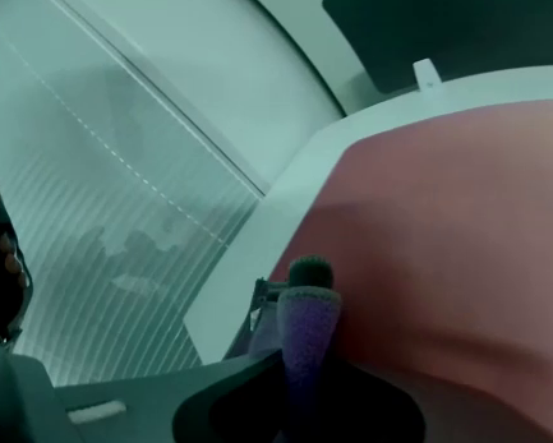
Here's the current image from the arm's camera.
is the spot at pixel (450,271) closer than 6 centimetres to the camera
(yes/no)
no
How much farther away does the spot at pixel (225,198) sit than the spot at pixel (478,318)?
roughly 41.2 centimetres
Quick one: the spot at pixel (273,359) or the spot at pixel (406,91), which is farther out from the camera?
the spot at pixel (406,91)
